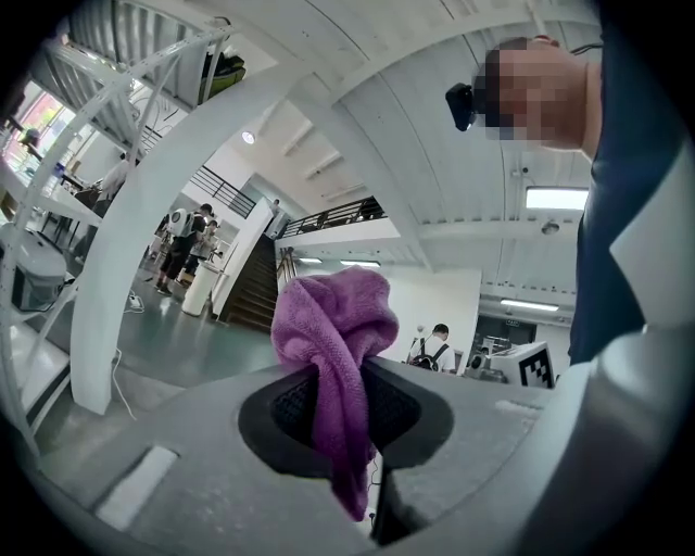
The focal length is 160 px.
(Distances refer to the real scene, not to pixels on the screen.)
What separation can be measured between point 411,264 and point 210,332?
152.50 inches

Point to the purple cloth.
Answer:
[331,325]

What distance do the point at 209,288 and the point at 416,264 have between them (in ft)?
12.809

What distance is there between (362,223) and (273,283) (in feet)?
9.318

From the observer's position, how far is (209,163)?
4197 mm

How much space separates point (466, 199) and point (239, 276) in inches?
133.81

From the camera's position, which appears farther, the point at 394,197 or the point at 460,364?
the point at 460,364

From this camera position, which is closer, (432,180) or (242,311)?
(432,180)

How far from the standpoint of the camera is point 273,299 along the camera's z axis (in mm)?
3802

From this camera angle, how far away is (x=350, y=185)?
6336 mm

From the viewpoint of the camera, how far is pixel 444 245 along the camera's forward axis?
249.1 cm

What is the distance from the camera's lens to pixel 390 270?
3882 millimetres

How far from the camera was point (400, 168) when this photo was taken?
5.350ft

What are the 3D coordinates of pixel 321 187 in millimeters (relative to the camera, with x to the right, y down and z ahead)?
(-1049, -4118, 7036)

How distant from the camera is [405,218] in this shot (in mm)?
2091

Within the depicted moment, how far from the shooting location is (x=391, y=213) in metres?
2.059

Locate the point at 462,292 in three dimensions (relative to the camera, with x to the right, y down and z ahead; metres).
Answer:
(2.180, 0.312, 2.665)

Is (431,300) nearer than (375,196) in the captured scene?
No
